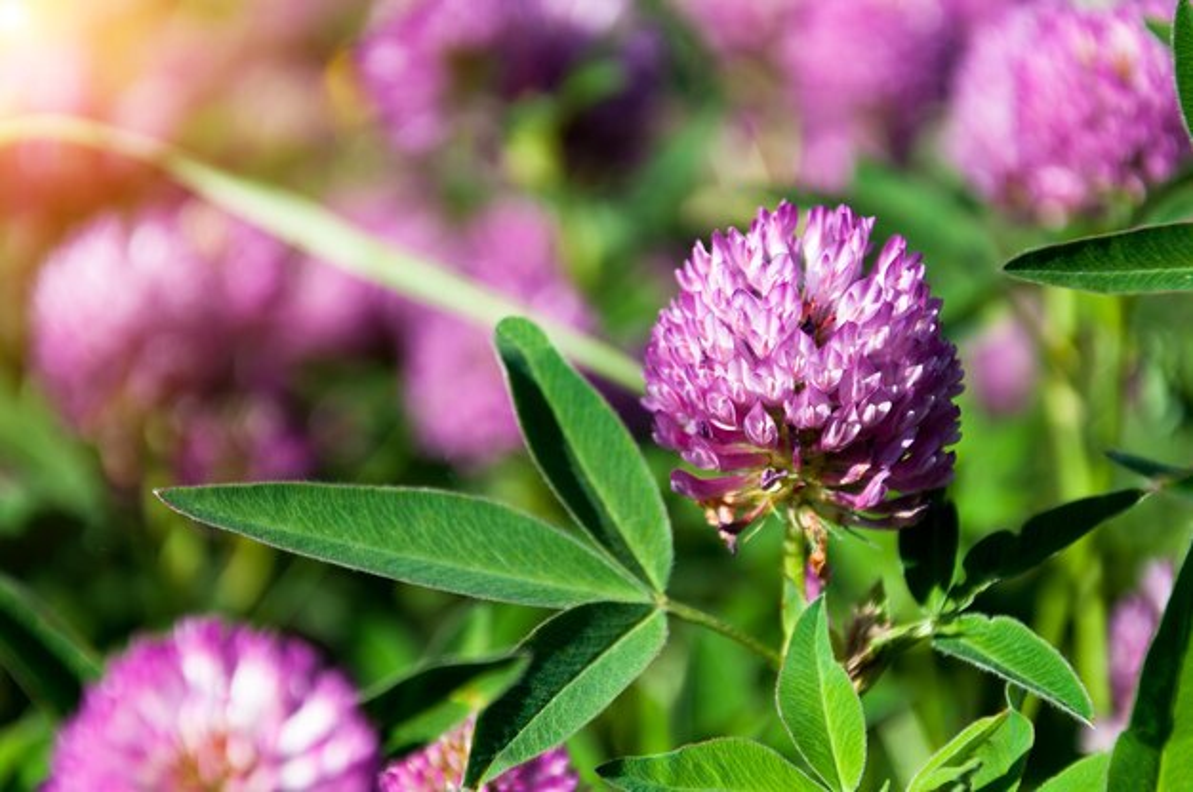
Operator: How long is the green leaflet at 414,537, in mm?
Robot: The overall length of the green leaflet at 414,537 works out to 40 mm.
Operator: Compute the depth of the green leaflet at 414,537 in camera coordinates. (Unit: mm)
Robot: From the lens, the green leaflet at 414,537 is about 208 mm away.
